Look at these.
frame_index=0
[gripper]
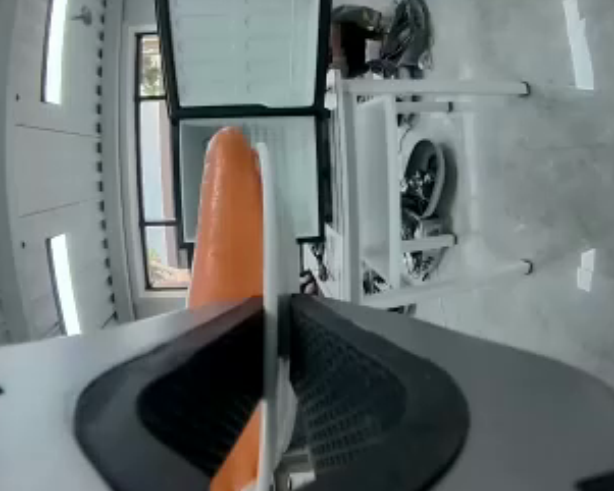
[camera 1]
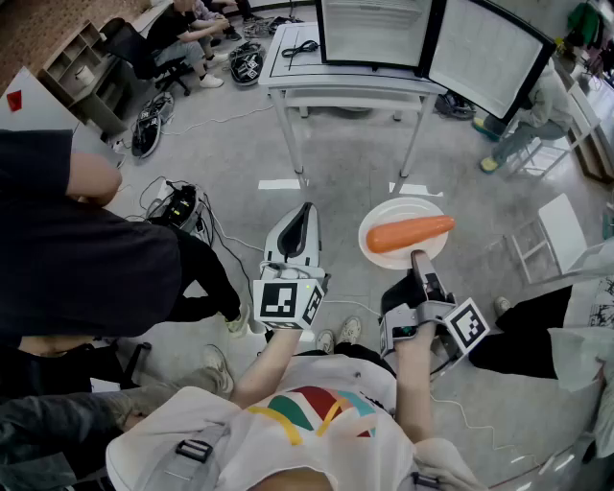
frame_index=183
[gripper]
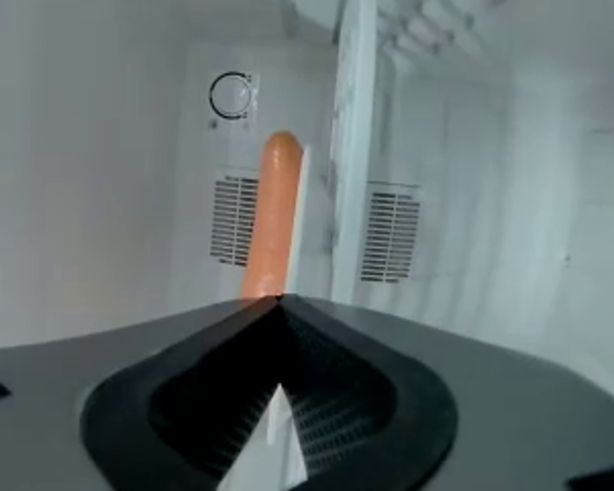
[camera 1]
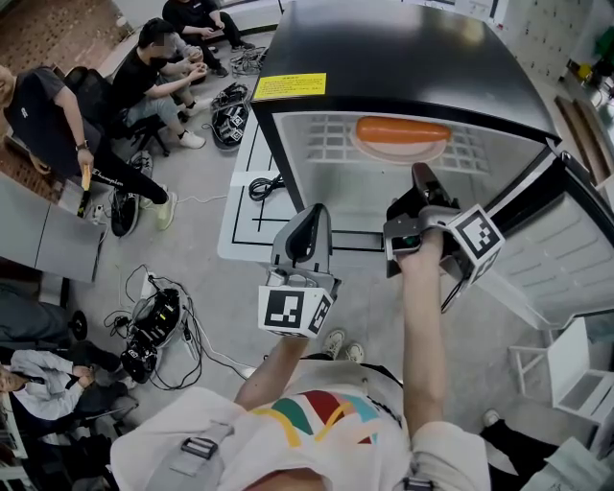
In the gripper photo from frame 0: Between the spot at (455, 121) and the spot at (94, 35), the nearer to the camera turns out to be the spot at (455, 121).
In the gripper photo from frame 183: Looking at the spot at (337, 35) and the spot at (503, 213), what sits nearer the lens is the spot at (337, 35).
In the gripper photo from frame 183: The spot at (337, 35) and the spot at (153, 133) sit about 0.17 meters from each other.
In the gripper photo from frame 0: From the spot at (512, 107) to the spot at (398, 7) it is 0.98 meters.
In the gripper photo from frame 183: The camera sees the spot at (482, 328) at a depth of 0.33 meters.
